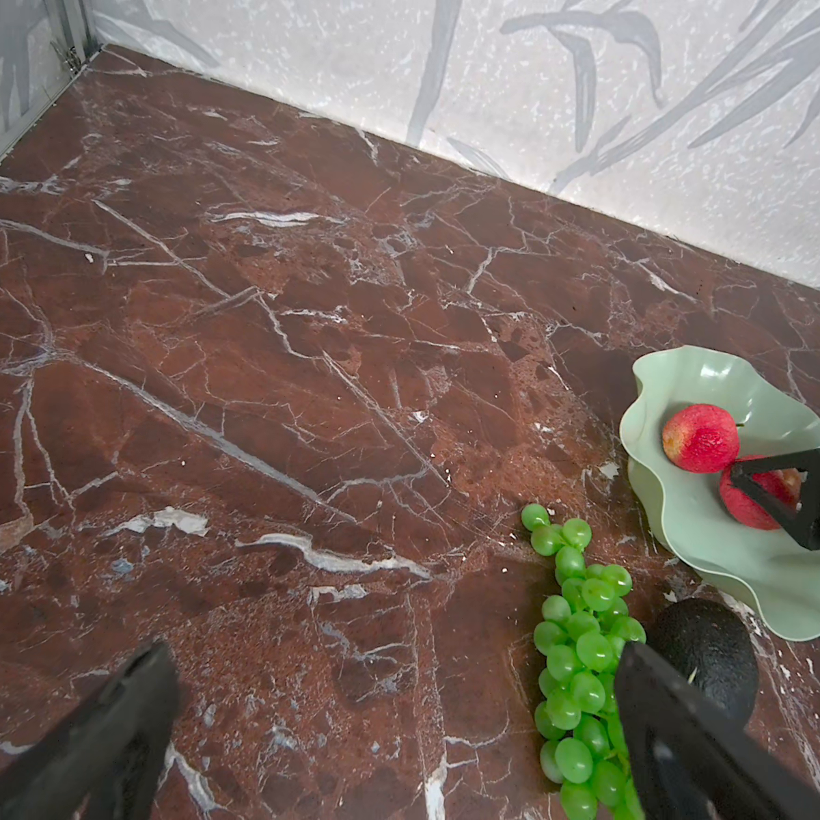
Which object has the larger distance to the gripper's fingertips, the avocado at [699, 636] or the red apple at [699, 436]?

the red apple

Sideways direction to move the gripper away from the bowl at [813, 596]?

left

The bowl at [813, 596] stays where it is. Does the red apple at [699, 436] need to move up or down in the image to get there?

down

